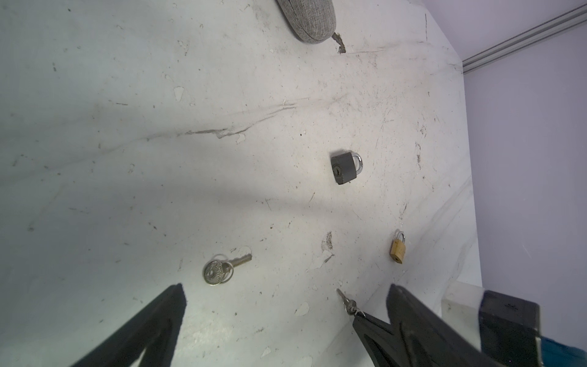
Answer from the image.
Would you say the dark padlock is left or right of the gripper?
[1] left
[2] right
[2] right
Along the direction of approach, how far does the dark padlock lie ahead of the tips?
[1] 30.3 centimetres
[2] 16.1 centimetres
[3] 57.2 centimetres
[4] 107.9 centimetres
[2] 16.1 centimetres
